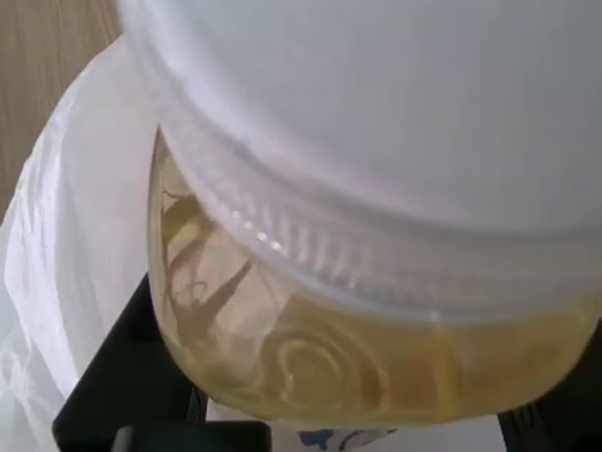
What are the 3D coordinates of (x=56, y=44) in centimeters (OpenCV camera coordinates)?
(-16.7, -12.4, 30.8)

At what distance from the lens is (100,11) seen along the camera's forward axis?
326 millimetres

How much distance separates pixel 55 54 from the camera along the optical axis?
302 millimetres

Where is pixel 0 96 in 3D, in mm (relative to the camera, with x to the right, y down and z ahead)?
(-189, -81, 282)

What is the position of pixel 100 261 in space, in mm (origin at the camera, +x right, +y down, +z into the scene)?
(-48, 8, 108)

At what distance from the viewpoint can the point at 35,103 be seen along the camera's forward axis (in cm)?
27.7

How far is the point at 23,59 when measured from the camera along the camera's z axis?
30.1cm

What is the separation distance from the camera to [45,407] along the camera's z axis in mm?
122

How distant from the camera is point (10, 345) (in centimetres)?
13.0

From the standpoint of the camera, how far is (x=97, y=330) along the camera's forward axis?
0.103 metres

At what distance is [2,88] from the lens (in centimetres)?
28.6

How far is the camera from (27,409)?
124 mm
